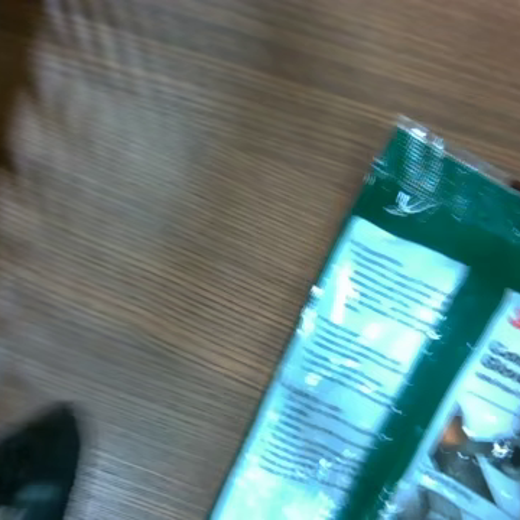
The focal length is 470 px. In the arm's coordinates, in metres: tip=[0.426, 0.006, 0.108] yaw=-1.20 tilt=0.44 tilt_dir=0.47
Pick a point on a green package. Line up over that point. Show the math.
Green package: pixel (483, 311)
Spot straight below the gripper: (315, 334)
Gap right in the image ≈ 0.071 m
Gap up in the image ≈ 0.011 m
Image right, in the arm's axes = (cos(yaw), sin(yaw)) = (cos(-1.20), sin(-1.20)) = (0.362, -0.932)
Image up, in the arm's axes = (-sin(yaw), cos(yaw)) = (0.932, 0.362)
Move = gap right × image right + gap up × image up = 0.071 × (0.362, -0.932) + 0.011 × (0.932, 0.362) = (0.036, -0.062) m
New position = tip + move = (0.426, 0.006) + (0.036, -0.062) = (0.462, -0.056) m
Length of the move = √(0.036² + (-0.062)²) = 0.072 m
Lined up before moving (within 0.02 m)? 0.072 ≥ 0.02, so no
